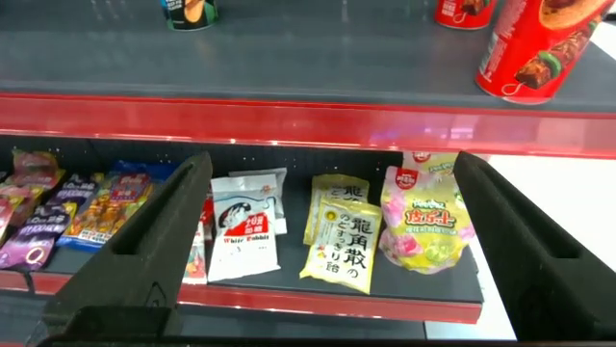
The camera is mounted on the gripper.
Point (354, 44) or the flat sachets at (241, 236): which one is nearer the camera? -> point (354, 44)
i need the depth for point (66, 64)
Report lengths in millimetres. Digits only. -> 335
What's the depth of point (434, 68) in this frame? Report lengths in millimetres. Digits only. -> 306
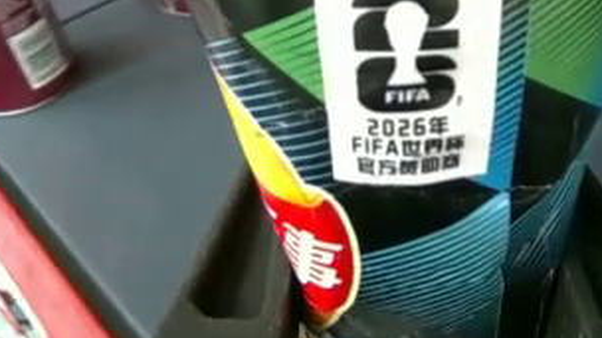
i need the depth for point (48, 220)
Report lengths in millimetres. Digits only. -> 311
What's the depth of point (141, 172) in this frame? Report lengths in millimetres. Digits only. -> 325
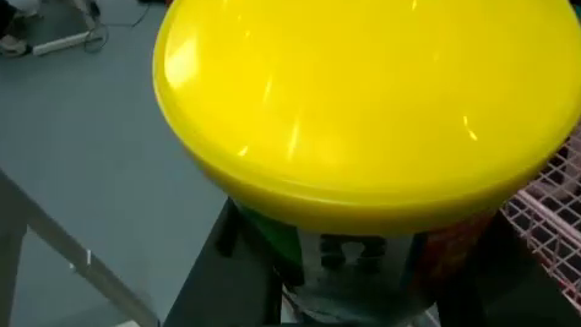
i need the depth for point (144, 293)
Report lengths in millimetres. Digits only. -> 1156
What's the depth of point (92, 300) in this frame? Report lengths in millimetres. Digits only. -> 1213
